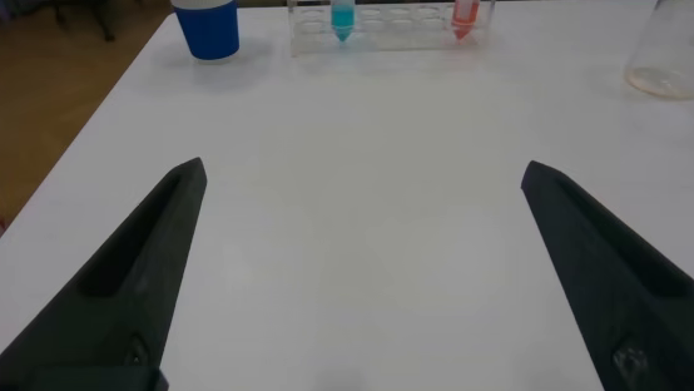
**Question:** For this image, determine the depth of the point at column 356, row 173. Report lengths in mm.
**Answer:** 339mm

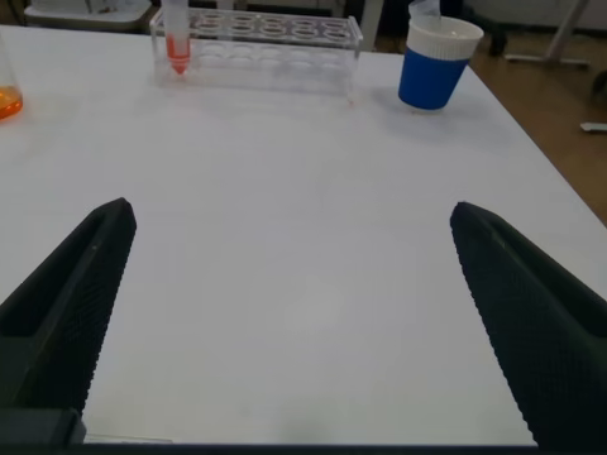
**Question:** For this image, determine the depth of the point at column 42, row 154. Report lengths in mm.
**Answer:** 368mm

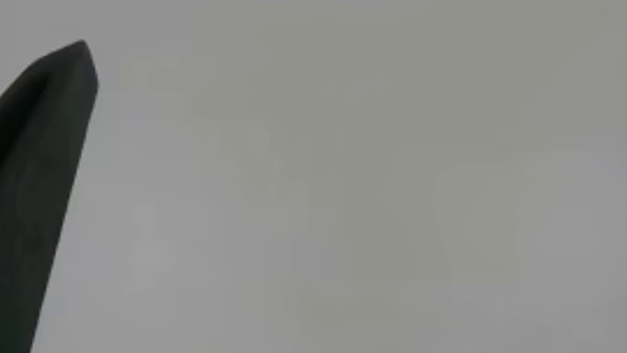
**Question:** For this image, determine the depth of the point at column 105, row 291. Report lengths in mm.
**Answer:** 267mm

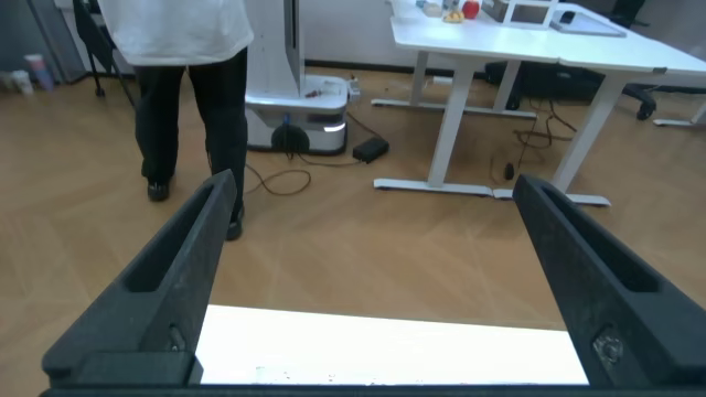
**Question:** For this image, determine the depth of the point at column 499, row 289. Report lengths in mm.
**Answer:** 1337mm

